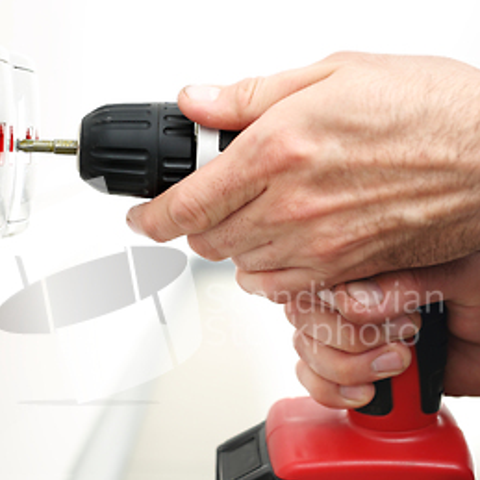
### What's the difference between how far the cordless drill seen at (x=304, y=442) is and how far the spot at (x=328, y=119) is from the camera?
Around 4.2 inches, I think.

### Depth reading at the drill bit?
I'd say 13.5 inches.

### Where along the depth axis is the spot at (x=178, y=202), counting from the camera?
Looks like 13.2 inches.

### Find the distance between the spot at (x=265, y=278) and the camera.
14.6 inches or so.

